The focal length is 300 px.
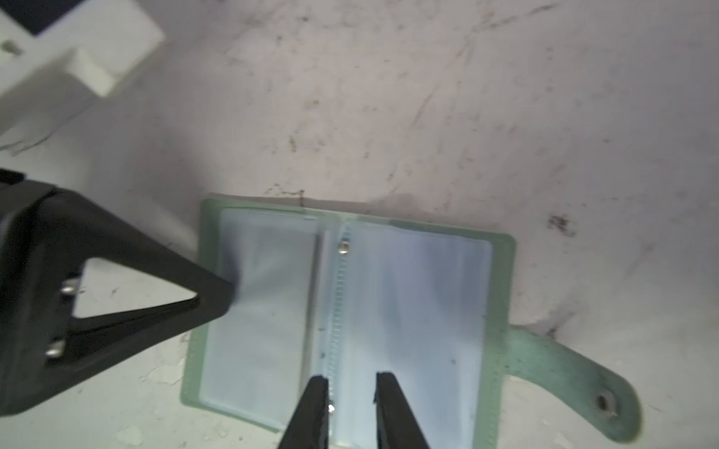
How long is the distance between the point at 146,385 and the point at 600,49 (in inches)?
11.20

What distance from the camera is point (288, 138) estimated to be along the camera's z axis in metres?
0.157

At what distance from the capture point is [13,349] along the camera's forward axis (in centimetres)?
9.4

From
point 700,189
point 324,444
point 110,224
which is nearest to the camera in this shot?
point 324,444

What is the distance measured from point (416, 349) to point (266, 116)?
135 millimetres

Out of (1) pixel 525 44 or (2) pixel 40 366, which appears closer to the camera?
(2) pixel 40 366

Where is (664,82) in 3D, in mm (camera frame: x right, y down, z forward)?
(136, -59, 140)

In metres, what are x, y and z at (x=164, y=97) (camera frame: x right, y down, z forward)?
(-0.107, -0.065, 0.162)

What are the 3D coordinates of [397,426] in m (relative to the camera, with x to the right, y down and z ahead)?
(0.009, 0.044, 0.073)

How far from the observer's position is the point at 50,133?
0.170m

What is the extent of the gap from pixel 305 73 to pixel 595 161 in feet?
0.473

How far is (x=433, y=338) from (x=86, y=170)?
0.689 feet

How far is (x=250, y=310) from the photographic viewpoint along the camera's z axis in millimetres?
162

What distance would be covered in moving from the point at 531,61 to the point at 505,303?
0.352 feet

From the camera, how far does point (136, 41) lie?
105mm

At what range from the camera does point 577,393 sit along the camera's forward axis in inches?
4.93

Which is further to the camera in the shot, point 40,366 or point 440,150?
point 440,150

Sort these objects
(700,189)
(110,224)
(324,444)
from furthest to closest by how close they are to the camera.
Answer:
(700,189) > (110,224) > (324,444)

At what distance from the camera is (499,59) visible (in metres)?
0.145

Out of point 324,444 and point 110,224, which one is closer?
point 324,444

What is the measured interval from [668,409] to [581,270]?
7.1 centimetres

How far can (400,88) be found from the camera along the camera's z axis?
0.150 metres

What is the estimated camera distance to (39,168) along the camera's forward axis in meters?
0.172
